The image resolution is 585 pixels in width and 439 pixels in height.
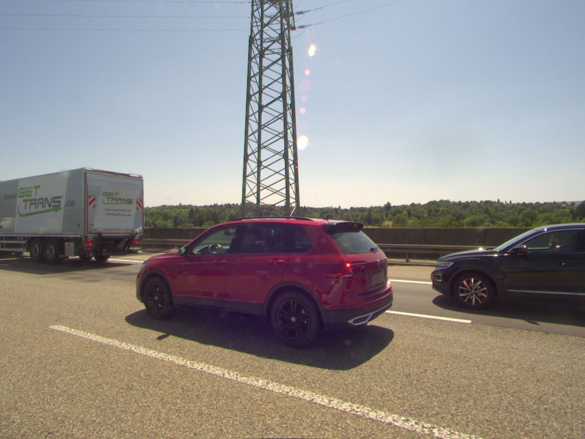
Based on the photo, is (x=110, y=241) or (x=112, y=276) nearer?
(x=112, y=276)

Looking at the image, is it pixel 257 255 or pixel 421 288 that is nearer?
pixel 257 255

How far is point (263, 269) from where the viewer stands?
470cm

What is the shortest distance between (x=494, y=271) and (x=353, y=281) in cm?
360

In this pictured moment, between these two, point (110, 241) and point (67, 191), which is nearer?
point (67, 191)

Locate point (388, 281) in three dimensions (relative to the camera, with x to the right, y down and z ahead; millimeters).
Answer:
(1350, 839, 5045)

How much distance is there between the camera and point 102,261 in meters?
15.9

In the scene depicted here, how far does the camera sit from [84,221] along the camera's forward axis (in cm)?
1316

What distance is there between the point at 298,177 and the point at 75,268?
40.1 m

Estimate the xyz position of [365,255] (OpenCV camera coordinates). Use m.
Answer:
(0.91, 0.43, 4.45)

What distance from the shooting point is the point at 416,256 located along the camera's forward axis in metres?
15.7

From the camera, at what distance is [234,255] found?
5068mm

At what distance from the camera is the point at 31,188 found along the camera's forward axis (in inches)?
608

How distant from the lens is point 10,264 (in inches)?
566

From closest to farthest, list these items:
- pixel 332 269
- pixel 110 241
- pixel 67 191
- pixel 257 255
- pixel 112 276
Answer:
pixel 332 269, pixel 257 255, pixel 112 276, pixel 67 191, pixel 110 241

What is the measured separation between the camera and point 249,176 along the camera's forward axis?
4701 centimetres

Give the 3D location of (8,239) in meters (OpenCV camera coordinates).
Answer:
(-13.41, 0.90, 16.68)

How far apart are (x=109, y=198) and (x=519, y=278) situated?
45.0ft

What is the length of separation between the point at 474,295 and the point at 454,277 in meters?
0.44

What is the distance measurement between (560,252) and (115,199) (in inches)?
560

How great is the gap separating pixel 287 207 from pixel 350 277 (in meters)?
41.5

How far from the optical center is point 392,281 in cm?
524

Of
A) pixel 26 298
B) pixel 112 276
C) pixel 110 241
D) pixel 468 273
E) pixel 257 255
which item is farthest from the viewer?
pixel 110 241
